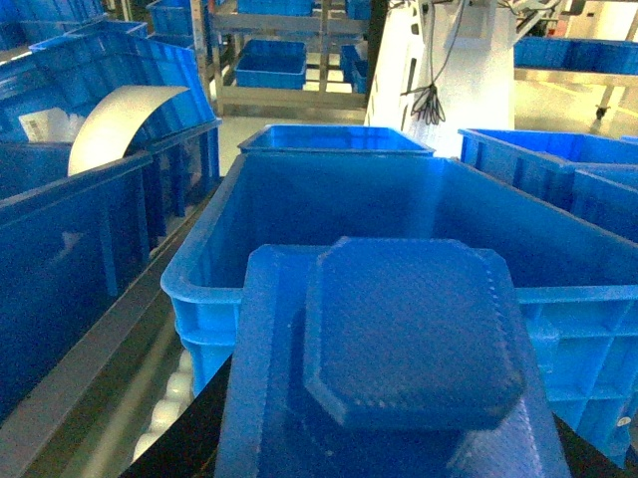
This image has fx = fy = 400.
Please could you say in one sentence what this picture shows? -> It shows a close view over a blue gripper-like part towards an open blue bin, with other blue containers around it.
Does the point at 87,176 appear closer to the camera than the point at 404,109 in this picture? -> yes
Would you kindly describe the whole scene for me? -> A large open blue bin sits in the middle, with a big blue block-like part in front of it at the bottom of the view. More blue containers or panels stand on both sides and in the background. A curved pale piece is at the upper left, and a tall white piece with dark wires hanging by it rises behind the bin.
How far away from the viewer does the curved white sheet at pixel 121,119 sit? No need to be exact. Answer in a sentence. -> I'd say 0.53 m.
Between the curved white sheet at pixel 121,119 and the point at 87,176, how far is it? No need to be exact. Tell me briefly. -> About 0.15 m, straight-line.
Say which is nearer to the lens: the point at 447,302 or the point at 415,92. Answer in a sentence. -> I'd say the point at 447,302.
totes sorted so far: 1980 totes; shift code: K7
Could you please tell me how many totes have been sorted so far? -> So far, 1980 totes have been sorted.
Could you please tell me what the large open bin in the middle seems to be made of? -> It seems to be made of plastic.
